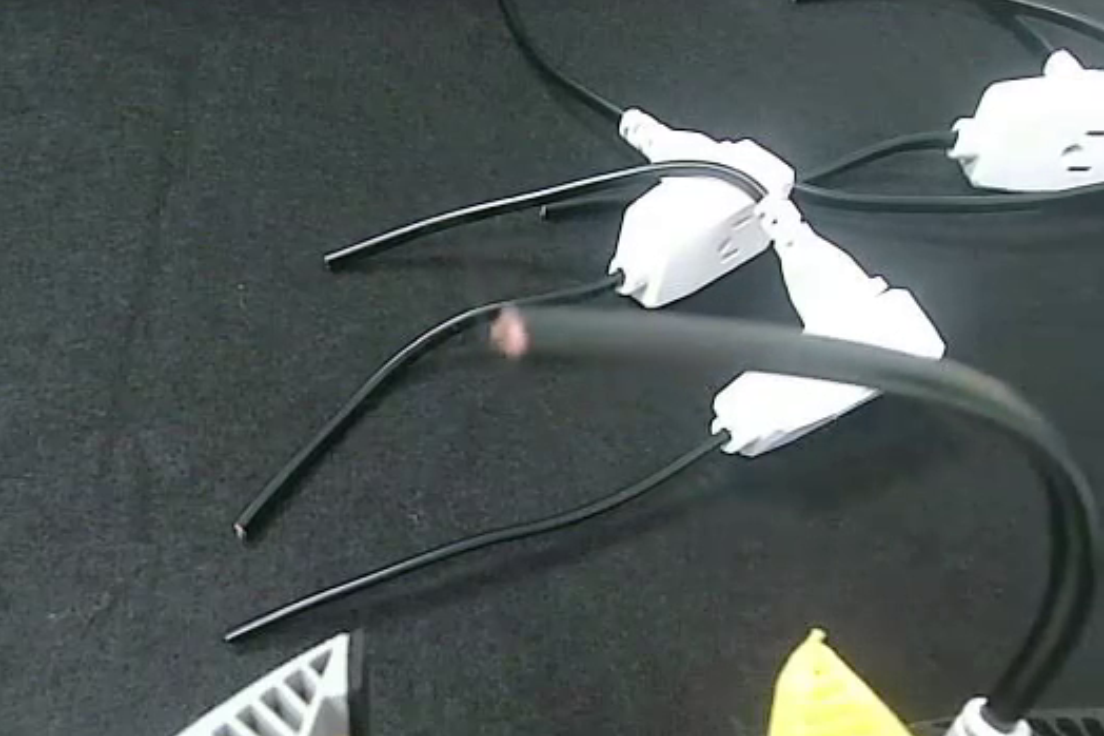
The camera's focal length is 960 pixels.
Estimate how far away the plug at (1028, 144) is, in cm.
28.5
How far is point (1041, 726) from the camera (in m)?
0.163
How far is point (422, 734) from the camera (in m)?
0.208
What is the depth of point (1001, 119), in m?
0.283
